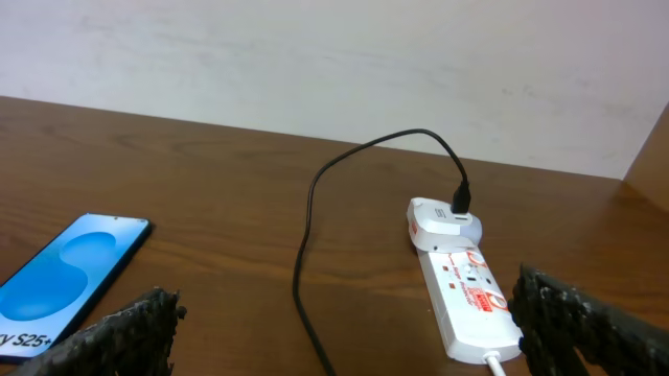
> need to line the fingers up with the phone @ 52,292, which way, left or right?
Left.
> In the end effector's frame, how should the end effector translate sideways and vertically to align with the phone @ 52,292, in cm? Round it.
23 cm to the left, then 12 cm down.
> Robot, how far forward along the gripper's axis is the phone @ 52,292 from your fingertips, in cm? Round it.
14 cm.
